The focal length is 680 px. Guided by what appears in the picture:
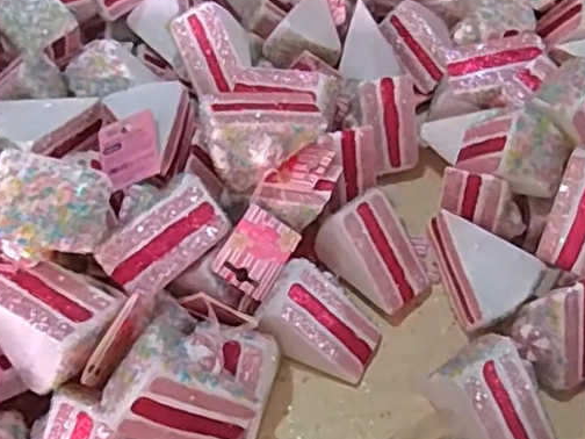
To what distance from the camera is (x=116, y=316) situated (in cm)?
45.0

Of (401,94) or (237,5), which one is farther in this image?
(237,5)

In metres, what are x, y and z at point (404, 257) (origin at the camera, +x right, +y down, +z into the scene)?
(0.091, 0.030, 0.550)

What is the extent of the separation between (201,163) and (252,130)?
2.59 inches

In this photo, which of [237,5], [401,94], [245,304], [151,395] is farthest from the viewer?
[237,5]

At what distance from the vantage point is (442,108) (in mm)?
645

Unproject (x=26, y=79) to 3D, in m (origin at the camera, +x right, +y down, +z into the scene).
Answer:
(-0.217, -0.115, 0.574)

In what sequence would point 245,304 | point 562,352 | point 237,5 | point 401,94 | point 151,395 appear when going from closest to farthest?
point 151,395 < point 562,352 < point 245,304 < point 401,94 < point 237,5

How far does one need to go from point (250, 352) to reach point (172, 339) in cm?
5.7

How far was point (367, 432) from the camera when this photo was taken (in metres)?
0.492

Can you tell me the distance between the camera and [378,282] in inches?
20.94

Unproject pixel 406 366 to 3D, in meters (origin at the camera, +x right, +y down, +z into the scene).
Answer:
(0.087, 0.112, 0.520)

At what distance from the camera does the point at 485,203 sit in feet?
1.728

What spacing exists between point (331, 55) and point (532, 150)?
0.253 metres

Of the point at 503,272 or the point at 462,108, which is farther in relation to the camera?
the point at 462,108

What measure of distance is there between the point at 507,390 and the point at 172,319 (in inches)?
9.37

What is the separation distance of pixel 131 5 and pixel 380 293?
0.393m

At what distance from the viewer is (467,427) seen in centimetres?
45.1

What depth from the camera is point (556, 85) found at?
52.8 centimetres

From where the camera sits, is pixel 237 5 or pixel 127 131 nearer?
pixel 127 131

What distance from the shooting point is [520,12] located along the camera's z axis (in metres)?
0.619

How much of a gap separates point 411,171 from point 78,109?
304 mm

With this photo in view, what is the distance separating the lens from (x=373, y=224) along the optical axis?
21.13 inches
